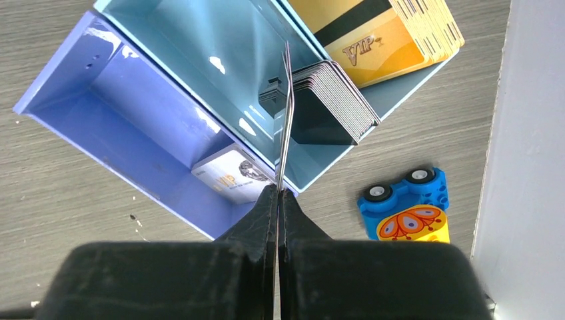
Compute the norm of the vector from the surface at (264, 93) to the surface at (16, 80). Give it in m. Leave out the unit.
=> 0.194
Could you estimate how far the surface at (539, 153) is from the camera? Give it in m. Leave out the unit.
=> 0.281
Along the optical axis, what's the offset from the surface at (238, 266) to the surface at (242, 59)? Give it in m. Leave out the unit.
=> 0.205
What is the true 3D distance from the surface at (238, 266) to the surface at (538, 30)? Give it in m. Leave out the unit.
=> 0.344
